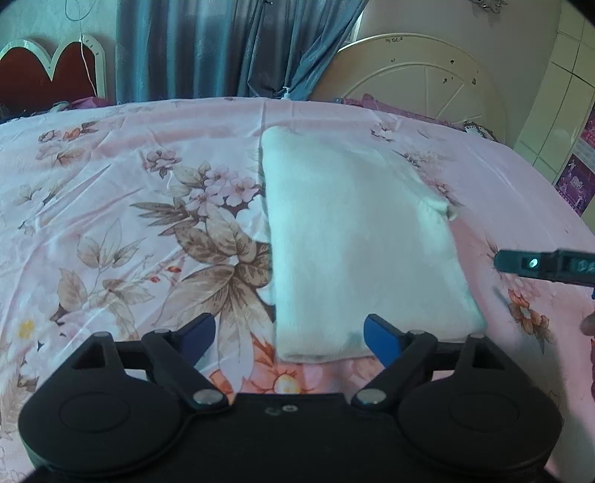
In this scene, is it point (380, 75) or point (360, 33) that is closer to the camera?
point (360, 33)

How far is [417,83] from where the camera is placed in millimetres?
1405

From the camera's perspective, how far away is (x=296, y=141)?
309 mm

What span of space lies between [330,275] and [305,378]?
7.8 centimetres

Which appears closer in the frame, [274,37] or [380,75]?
[274,37]

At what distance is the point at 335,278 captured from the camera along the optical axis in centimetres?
20.5

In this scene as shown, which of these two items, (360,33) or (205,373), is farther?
(360,33)

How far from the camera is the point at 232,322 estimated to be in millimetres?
178

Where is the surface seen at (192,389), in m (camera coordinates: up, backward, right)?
(-0.036, -0.063, -0.026)

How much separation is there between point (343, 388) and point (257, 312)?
78 mm

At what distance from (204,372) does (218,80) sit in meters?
1.523

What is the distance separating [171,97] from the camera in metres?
1.256

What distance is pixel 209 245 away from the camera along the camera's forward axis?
220mm

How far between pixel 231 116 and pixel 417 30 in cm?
159.3

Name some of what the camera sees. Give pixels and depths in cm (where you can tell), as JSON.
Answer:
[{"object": "cream-white small garment", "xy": [356, 230]}, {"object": "red heart-shaped headboard", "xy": [48, 70]}, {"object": "cream round headboard", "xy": [420, 74], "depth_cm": 135.6}, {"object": "pink floral bedsheet", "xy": [129, 194], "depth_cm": 24.6}]

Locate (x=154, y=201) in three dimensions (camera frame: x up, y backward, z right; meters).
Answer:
(0.050, -0.244, -0.134)

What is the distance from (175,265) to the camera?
0.200m

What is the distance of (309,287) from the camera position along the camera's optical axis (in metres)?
0.199
